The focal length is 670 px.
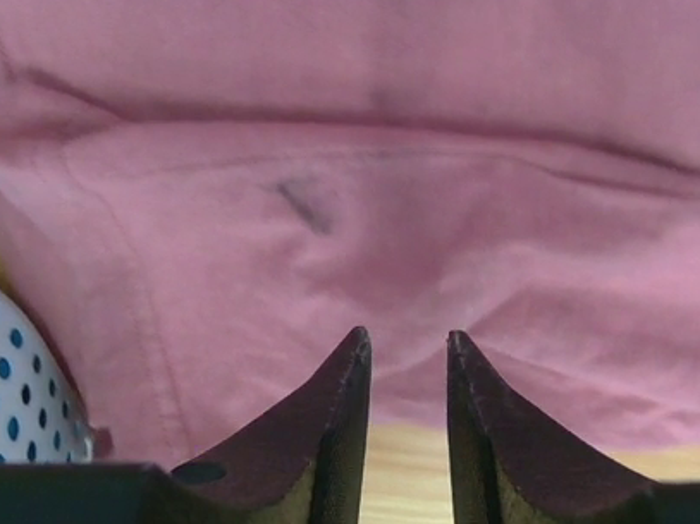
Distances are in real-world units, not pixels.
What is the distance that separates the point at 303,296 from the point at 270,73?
7.0cm

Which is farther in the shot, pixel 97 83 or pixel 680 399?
pixel 680 399

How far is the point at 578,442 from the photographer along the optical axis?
8.6 centimetres

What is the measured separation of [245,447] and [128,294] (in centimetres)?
13.6

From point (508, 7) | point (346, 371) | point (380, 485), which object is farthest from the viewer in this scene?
point (380, 485)

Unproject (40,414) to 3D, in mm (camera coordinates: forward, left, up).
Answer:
(201, 89, -44)

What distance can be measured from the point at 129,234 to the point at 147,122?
3.6 centimetres

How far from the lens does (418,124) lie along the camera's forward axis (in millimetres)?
163

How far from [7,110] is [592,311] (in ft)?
0.549

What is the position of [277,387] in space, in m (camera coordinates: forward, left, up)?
(0.230, 0.024, -0.042)

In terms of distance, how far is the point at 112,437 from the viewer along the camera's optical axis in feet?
0.828

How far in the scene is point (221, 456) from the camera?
0.082m

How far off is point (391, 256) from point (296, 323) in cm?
3.9

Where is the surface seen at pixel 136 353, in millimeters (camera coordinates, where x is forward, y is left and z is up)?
(226, 69, -30)

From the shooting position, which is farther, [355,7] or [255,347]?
[255,347]

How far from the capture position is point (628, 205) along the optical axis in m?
0.172

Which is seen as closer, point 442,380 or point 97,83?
point 97,83

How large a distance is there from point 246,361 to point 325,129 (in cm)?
9.2

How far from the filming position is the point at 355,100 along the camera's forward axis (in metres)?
0.161

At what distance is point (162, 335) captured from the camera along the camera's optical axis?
221 mm

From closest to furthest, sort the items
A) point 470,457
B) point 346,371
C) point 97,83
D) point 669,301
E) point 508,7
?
point 470,457, point 346,371, point 508,7, point 97,83, point 669,301

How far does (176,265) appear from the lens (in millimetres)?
200

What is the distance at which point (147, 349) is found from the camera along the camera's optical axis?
0.738 ft
